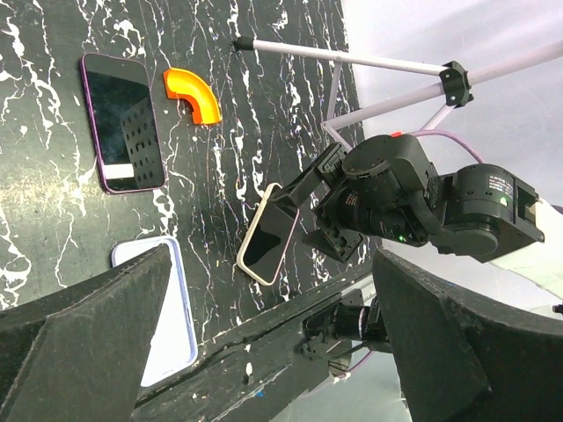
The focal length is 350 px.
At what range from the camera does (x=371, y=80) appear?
0.82 metres

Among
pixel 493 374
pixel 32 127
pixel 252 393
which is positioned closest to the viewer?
pixel 493 374

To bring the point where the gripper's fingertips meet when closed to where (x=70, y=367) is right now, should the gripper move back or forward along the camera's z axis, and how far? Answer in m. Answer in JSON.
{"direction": "back", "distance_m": 0.072}

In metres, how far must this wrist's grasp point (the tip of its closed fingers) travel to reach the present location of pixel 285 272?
0.41

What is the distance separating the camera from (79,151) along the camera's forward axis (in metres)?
0.34

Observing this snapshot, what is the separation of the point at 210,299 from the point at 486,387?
15.61 inches

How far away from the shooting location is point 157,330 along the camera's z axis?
379mm

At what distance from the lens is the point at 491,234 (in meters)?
0.29

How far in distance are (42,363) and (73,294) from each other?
26mm

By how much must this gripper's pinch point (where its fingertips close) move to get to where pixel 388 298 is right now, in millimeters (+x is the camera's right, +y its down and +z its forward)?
(45, 14, -19)

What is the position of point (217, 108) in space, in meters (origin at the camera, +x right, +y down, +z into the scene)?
(-0.077, -0.141, 0.460)

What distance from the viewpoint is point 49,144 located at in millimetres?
321

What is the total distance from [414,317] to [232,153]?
1.384 feet

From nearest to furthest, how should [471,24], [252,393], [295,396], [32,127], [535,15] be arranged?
[32,127] < [252,393] < [295,396] < [535,15] < [471,24]

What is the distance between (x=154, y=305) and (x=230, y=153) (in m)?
0.38

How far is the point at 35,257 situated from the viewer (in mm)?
303

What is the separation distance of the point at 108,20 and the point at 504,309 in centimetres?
45.1

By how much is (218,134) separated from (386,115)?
1.605ft

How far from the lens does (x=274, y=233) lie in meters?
0.53

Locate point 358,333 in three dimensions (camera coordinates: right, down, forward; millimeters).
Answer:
(140, 200, 574)

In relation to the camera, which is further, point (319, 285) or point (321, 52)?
point (319, 285)

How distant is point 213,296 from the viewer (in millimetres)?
443

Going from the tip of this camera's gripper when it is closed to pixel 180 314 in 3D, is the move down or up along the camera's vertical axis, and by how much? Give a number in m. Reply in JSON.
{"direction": "down", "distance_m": 0.100}

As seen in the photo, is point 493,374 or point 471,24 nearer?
point 493,374

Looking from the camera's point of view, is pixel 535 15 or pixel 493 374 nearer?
pixel 493 374

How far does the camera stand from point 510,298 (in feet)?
2.31

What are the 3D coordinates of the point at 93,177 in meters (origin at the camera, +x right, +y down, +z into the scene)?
(-0.185, -0.037, 0.348)
